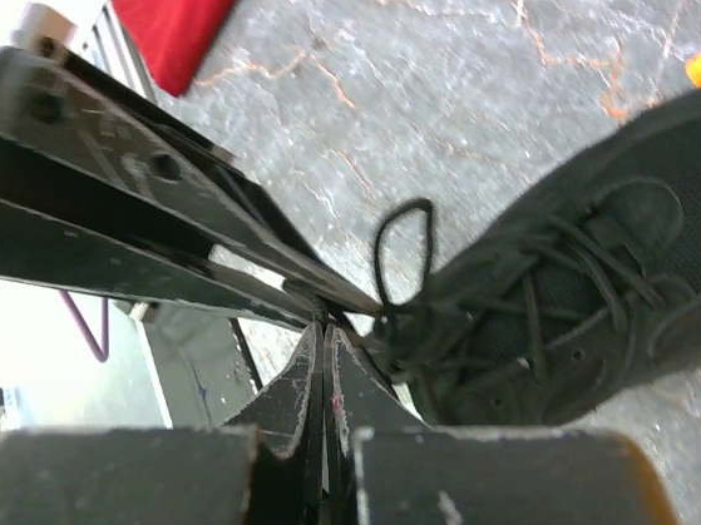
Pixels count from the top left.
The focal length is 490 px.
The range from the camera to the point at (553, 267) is 18.0 centimetres.
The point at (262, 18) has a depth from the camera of 42.2 centimetres.
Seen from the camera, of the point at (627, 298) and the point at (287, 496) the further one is the point at (627, 298).
